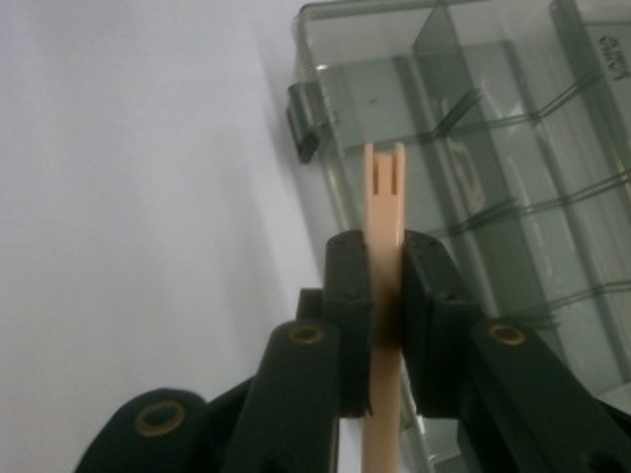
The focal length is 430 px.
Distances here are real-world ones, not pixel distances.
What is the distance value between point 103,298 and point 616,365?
23.7cm

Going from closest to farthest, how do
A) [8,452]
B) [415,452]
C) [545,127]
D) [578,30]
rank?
[415,452]
[8,452]
[578,30]
[545,127]

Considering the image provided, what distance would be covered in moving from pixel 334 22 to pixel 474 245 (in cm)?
11.8

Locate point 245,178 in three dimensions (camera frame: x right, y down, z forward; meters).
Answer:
(-0.031, -0.026, 0.197)

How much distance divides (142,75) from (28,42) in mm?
50

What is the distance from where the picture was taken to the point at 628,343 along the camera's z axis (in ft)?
0.66

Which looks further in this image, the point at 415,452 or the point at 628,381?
the point at 628,381

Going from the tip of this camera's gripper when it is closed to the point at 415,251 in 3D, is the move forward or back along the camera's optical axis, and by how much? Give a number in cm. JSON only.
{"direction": "back", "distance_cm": 2.7}

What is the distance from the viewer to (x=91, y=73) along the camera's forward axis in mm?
198

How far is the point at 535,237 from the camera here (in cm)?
20.8

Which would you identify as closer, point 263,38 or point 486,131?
point 486,131

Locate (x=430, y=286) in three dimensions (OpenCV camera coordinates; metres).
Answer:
(0.020, 0.009, 0.073)

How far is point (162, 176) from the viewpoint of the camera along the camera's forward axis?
0.632ft

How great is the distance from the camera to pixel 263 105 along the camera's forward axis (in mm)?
205

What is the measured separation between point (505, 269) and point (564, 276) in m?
0.05

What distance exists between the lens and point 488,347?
2.51 inches

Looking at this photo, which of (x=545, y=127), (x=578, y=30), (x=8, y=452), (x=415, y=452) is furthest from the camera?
(x=545, y=127)

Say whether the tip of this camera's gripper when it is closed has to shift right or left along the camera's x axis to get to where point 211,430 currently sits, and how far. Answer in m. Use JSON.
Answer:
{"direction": "left", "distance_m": 0.029}

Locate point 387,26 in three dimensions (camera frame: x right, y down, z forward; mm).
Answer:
(33, -95, 191)

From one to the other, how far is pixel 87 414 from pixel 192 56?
0.530 feet

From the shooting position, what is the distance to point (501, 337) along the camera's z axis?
0.225 ft

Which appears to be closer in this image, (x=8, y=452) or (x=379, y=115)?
(x=8, y=452)

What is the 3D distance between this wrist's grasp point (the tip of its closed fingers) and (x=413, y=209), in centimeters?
9.8

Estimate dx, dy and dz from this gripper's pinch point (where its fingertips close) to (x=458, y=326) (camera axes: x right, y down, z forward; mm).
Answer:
(9, 9, -41)

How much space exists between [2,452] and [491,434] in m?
0.18

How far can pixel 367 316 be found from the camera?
72mm

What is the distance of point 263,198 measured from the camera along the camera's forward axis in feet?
0.64
